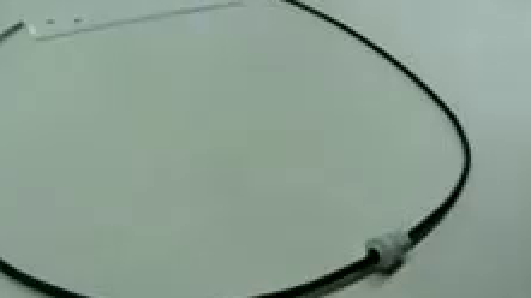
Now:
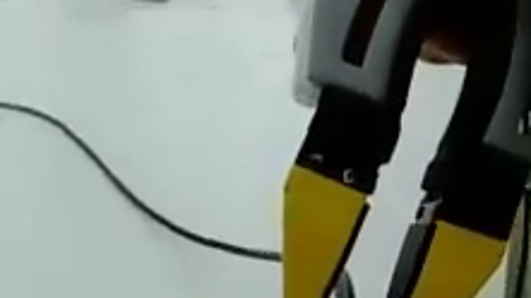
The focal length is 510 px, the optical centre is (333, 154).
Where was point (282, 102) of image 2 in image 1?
[486, 52]
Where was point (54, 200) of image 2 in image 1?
[280, 74]
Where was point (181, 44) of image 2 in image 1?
out of view
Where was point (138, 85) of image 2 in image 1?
[362, 7]
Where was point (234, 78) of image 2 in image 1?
[447, 22]
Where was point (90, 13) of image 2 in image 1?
out of view
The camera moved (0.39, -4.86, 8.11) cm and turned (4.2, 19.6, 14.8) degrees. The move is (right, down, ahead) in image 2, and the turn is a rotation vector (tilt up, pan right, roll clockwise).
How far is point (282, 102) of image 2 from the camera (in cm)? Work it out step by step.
In image 1: (486, 52)
Lens distortion: too large to triangulate
Estimated depth ≈ 70.9 cm
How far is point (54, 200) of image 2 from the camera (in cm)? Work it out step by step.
In image 1: (280, 74)
Lens distortion: too large to triangulate
Estimated depth ≈ 40.5 cm
